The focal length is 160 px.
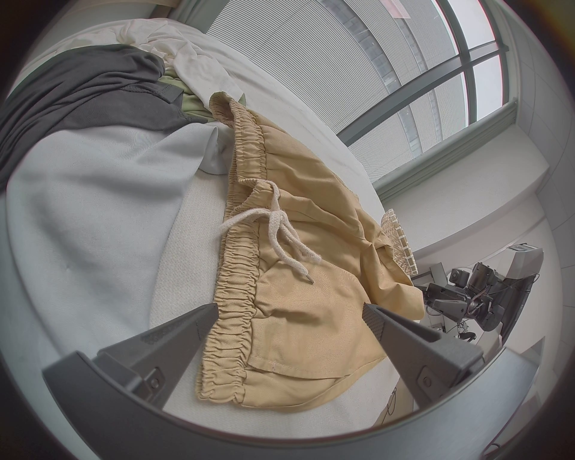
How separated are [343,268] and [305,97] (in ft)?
4.17

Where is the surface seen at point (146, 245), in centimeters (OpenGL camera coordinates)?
(-8.5, -0.9, -7.4)

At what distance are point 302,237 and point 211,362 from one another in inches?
5.60

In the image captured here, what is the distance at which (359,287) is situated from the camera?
22.7 cm

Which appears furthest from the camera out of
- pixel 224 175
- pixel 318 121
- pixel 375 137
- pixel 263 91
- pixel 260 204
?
pixel 375 137

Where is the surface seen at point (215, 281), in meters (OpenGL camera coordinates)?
(-0.054, -0.039, -0.108)

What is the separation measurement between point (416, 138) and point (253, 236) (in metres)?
1.93

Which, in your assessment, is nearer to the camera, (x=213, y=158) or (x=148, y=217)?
(x=148, y=217)

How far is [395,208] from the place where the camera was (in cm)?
173.3

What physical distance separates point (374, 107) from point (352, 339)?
5.279 feet

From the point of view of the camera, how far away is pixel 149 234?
0.254 feet

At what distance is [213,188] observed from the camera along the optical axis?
14.0 cm

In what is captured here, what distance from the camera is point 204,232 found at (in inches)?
4.63

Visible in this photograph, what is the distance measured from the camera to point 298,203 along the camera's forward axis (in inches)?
6.13

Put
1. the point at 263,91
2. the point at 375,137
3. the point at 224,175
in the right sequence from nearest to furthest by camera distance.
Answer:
the point at 224,175
the point at 263,91
the point at 375,137

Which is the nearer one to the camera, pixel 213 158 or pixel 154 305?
pixel 154 305

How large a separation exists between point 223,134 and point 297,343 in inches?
9.79

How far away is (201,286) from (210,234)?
0.140 ft

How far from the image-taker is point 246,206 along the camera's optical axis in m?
0.13

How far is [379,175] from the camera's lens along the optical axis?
5.228 ft

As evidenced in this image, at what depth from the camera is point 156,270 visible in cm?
7.7

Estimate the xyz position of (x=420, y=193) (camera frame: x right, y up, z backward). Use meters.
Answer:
(1.656, 0.446, -1.523)

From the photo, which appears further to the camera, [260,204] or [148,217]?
[260,204]
